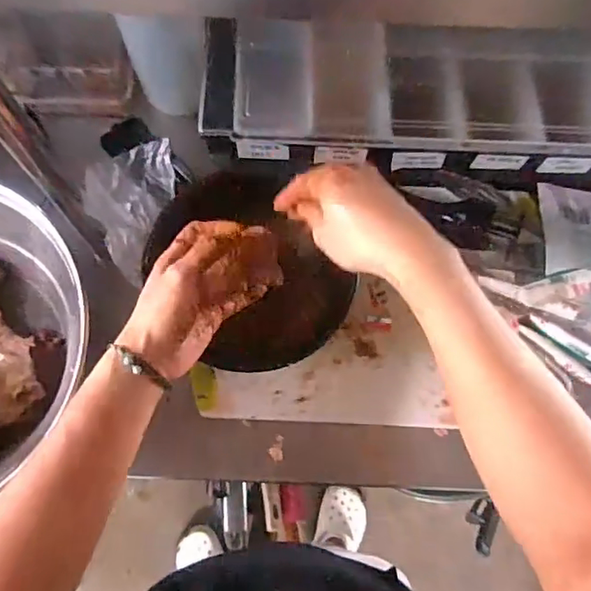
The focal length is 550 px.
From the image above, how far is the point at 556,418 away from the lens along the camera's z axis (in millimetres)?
333

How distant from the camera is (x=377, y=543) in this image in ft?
4.26

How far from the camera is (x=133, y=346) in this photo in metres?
0.38

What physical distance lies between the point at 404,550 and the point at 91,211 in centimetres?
111.6

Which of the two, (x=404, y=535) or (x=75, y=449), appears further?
(x=404, y=535)

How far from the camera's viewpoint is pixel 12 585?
12.70 inches

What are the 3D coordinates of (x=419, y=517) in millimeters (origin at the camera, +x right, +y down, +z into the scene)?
(292, 528, 1297)

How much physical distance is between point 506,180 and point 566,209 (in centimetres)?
7.0

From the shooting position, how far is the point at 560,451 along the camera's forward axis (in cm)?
32.8

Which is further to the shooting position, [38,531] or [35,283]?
[35,283]

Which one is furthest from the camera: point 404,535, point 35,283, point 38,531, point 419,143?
point 404,535

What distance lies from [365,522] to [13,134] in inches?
46.34

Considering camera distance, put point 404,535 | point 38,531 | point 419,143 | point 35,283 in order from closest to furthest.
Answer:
1. point 38,531
2. point 35,283
3. point 419,143
4. point 404,535

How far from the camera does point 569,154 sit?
21.08 inches

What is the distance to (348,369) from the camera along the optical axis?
21.11 inches

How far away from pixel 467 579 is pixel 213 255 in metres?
1.17

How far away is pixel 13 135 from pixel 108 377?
177mm

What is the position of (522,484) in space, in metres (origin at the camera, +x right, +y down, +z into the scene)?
(0.137, 0.115, 0.334)

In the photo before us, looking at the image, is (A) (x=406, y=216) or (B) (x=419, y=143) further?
(B) (x=419, y=143)

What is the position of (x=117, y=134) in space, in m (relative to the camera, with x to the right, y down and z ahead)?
(-0.185, -0.166, 0.575)

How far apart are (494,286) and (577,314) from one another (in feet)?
0.27

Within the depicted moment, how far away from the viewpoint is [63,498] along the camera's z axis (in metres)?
0.35

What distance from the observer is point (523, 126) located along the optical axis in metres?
0.54
